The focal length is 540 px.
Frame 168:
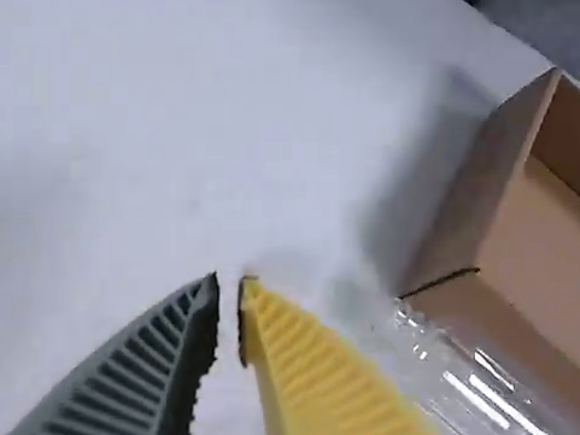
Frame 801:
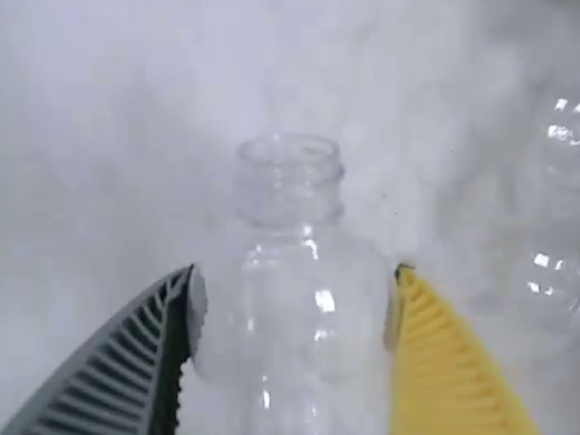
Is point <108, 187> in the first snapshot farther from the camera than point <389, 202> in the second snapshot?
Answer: yes
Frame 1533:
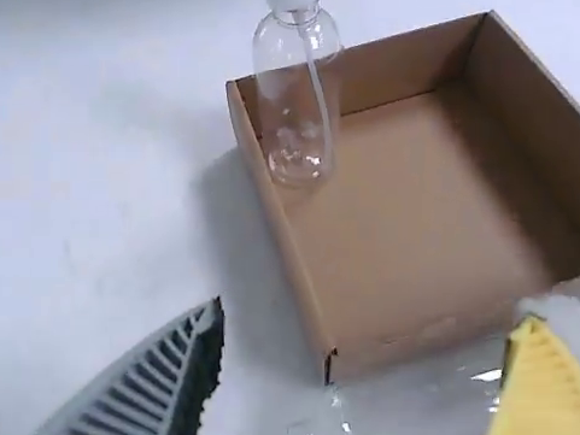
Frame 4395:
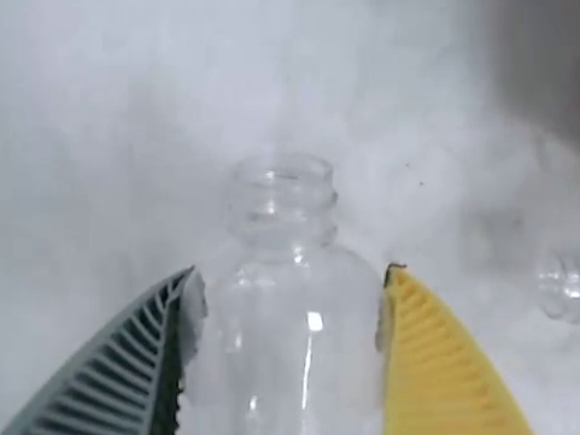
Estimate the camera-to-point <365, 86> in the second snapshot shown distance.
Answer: ~0.171 m
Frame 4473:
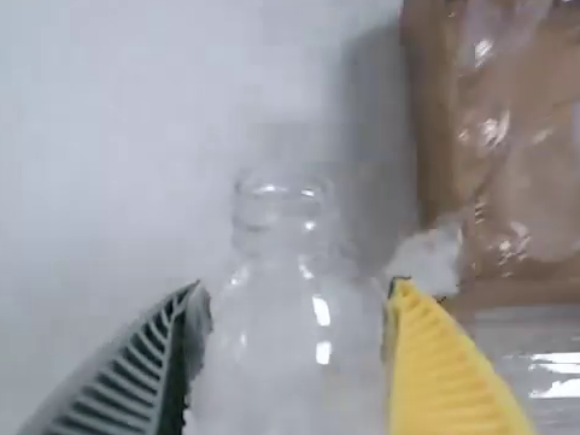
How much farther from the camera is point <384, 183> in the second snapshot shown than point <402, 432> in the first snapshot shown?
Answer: 0.085 m
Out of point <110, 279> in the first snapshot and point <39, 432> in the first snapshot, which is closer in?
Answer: point <39, 432> in the first snapshot
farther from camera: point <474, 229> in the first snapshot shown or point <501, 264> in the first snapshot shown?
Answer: point <501, 264> in the first snapshot shown
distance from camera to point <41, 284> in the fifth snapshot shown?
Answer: ~0.234 m
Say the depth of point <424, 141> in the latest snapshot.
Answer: ~0.240 m
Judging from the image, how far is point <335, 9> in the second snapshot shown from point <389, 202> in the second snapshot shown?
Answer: ~0.063 m
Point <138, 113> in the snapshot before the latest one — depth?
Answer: ~0.163 m
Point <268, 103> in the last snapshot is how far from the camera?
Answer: ~0.263 m
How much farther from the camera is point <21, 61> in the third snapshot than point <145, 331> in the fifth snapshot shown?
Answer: 0.252 m
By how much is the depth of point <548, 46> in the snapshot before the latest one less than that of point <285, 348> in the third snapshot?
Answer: 0.106 m
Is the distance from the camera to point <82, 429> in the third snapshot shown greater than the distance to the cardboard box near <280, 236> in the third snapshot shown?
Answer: no
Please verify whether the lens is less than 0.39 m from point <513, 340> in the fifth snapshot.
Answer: yes
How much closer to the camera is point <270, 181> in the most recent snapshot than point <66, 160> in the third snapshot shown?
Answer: 0.071 m
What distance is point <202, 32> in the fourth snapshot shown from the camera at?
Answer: ~0.162 m
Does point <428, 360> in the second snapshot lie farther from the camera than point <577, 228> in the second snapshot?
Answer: no
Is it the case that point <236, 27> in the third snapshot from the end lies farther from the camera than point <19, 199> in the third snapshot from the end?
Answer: yes
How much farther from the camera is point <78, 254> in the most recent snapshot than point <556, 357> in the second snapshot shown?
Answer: 0.067 m
